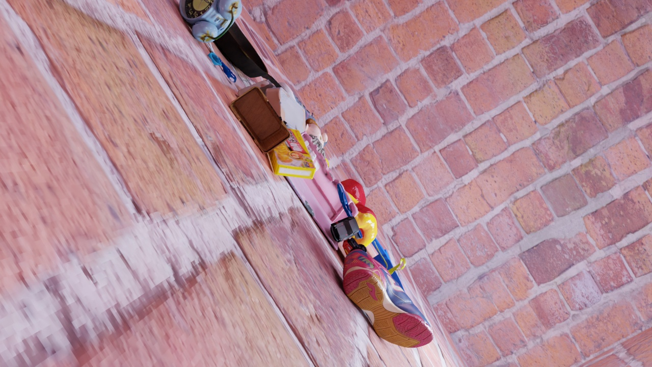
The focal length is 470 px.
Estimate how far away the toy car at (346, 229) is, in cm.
97.6
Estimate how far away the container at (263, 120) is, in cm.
86.2
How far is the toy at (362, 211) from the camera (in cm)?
126.0
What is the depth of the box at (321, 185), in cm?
101.2
